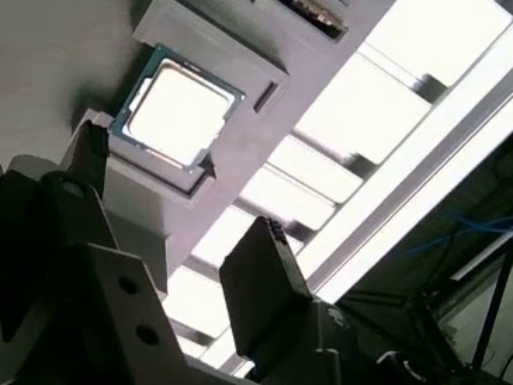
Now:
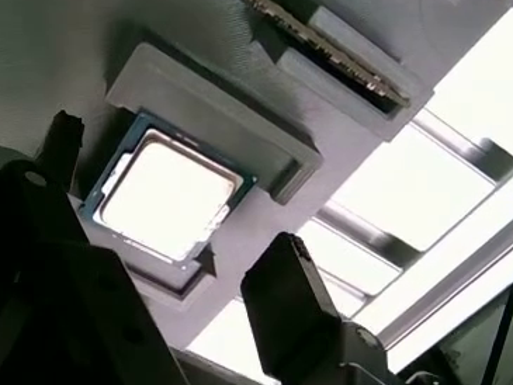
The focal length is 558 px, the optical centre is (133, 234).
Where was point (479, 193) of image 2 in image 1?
[420, 113]
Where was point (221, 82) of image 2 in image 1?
[216, 24]
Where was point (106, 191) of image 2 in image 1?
[132, 108]
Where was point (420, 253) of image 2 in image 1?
[377, 166]
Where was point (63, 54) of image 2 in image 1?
[101, 5]
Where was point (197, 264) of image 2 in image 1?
[201, 169]
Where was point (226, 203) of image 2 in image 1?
[222, 117]
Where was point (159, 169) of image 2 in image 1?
[172, 89]
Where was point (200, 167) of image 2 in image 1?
[202, 88]
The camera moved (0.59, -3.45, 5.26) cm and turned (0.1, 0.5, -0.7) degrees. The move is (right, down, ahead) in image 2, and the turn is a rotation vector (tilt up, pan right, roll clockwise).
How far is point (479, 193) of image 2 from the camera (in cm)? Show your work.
In image 1: (420, 113)
Lens distortion: small
Corrected for the turn = (420, 113) rotated by (-0.1, -0.5, 0.7) degrees = (415, 118)
Parallax in y = 118 - 193 = -75 px
Pixels from centre = 118 - 234 = -116 px
Depth = (focal length * move down - pixels from centre * move ahead) / parallax = (558 * (-3.45) - (-116) * 5.26) / (-75) = (-1925.1 - (-610.16)) / (-75) = -1314.94 / (-75) = 17.5 cm
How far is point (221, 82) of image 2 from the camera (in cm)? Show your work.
In image 1: (216, 24)
Lens distortion: small
Corrected for the turn = (216, 24) rotated by (-0.1, -0.5, 0.7) degrees = (214, 26)
Parallax in y = 26 - 82 = -56 px
Pixels from centre = 26 - 234 = -208 px
Depth = (focal length * move down - pixels from centre * move ahead) / parallax = (558 * (-3.45) - (-208) * 5.26) / (-56) = (-1925.1 - (-1094.08)) / (-56) = -831.02 / (-56) = 14.8 cm
